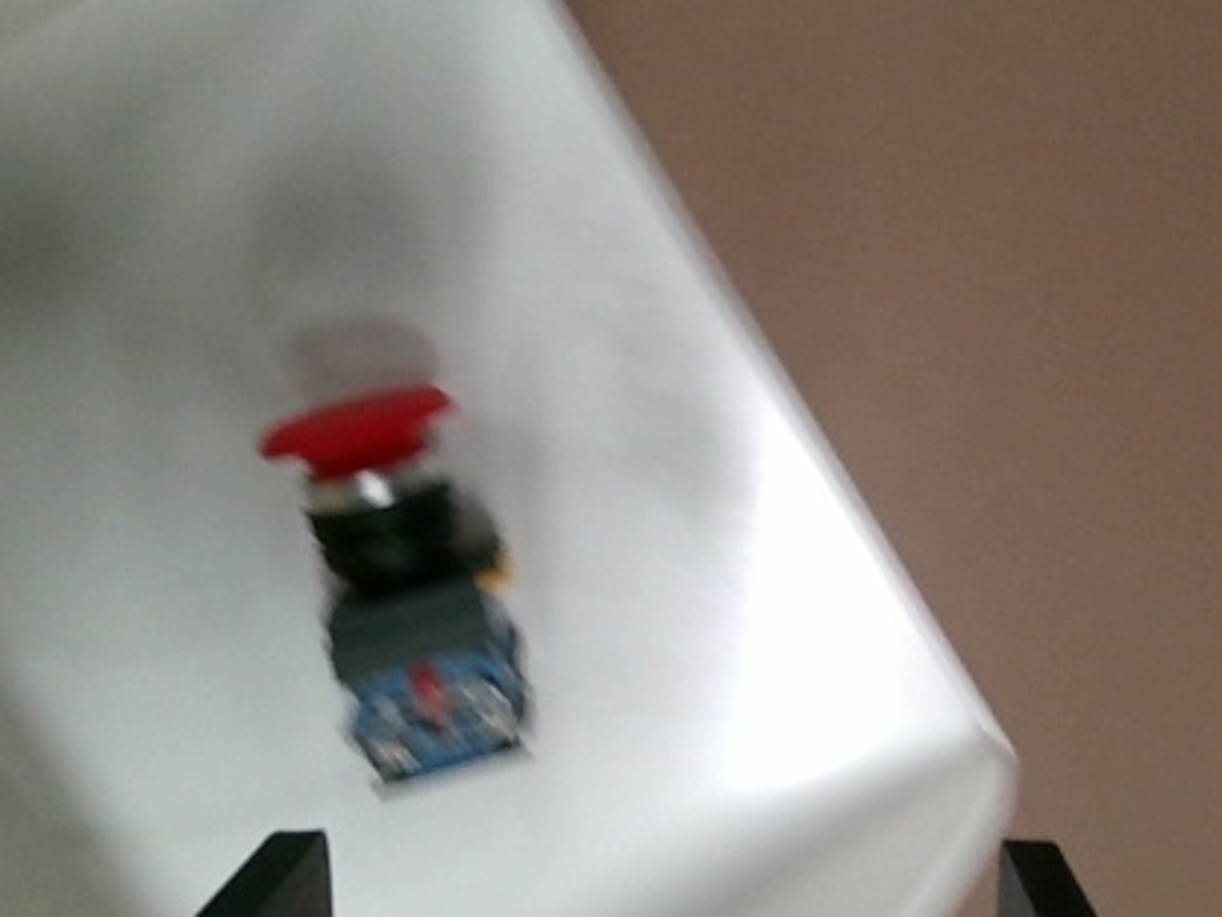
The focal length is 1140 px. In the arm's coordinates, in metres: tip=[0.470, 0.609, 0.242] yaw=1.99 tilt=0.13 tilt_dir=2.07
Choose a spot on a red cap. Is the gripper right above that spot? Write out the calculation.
Red cap: pixel (368, 433)
Going straight down, the gripper lands at: (639, 647)
Error right in the picture ≈ -0.058 m
Error up in the picture ≈ 0.056 m
Picture right, in the arm's axes = (cos(yaw), sin(yaw)) = (cos(1.99), sin(1.99)) = (-0.407, 0.913)
Picture up, in the arm's axes = (-sin(yaw), cos(yaw)) = (-0.913, -0.407)
Move = error right × picture right + error up × picture up = -0.058 × (-0.407, 0.913) + 0.056 × (-0.913, -0.407) = (-0.028, -0.076) m
Goal = tip + move = (0.470, 0.609) + (-0.028, -0.076) = (0.442, 0.533) m
Length of the move = √((-0.028)² + (-0.076)²) = 0.081 m
Lined up (within 0.02 m)? 0.081 ≥ 0.02, so no
